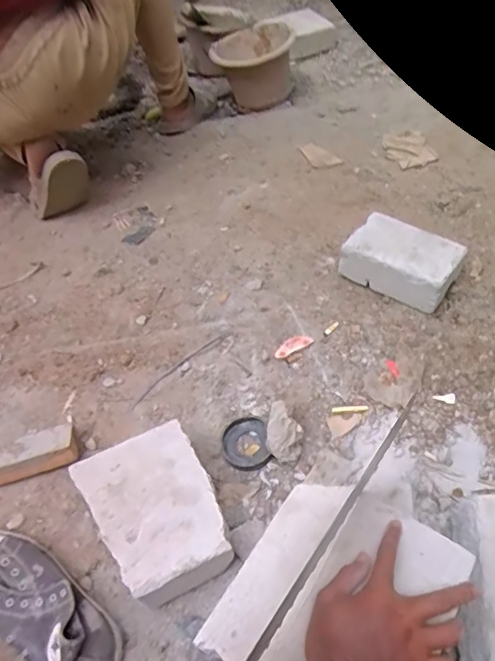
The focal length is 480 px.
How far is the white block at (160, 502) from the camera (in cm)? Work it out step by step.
Opposite edges: (119, 443), (192, 589)
Actual span ≈ 22.1 cm
Span in the image = √((192 − 119)² + (589 − 443)²) = 163 px
Distance = focal length × actual span / span in the image = 480 × 22.1 / 163 = 65.1 cm
